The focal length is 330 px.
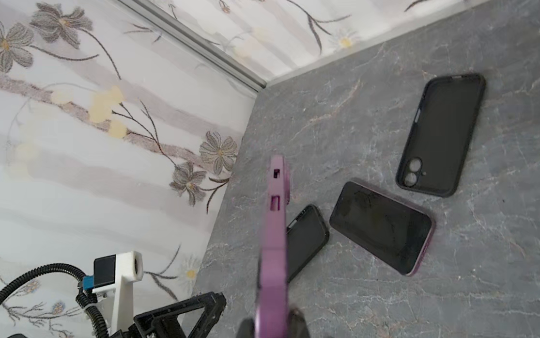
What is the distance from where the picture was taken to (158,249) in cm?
77.3

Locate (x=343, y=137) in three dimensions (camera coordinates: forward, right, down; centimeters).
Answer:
(54.7, 12.3, -5.0)

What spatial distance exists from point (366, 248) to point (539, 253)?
17.9 cm

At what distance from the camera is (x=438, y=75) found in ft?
1.447

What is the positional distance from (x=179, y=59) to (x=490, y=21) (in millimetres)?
641

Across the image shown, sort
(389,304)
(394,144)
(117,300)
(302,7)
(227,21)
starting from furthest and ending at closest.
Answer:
(227,21) → (302,7) → (394,144) → (389,304) → (117,300)

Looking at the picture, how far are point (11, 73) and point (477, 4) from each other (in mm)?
792

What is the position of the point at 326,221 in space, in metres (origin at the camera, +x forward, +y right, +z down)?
(0.510, 0.088, 0.074)

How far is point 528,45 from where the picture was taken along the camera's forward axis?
36.1 centimetres

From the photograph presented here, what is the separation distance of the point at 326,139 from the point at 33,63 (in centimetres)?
58.4

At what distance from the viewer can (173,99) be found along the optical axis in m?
0.791

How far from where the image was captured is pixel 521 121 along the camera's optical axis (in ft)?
1.119

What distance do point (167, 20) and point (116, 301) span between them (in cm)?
61.4

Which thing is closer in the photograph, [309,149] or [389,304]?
[389,304]

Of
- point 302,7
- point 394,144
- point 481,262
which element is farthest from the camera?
point 302,7

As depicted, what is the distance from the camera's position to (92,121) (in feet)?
2.274

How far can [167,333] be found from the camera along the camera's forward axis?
0.350m

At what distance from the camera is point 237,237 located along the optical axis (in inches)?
27.58

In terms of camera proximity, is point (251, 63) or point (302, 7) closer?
point (302, 7)

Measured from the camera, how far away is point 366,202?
44.9 cm

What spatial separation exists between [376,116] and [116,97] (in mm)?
553

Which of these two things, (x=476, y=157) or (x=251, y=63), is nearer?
(x=476, y=157)

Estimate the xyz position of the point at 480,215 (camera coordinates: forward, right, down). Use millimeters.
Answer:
(342, 218, 44)
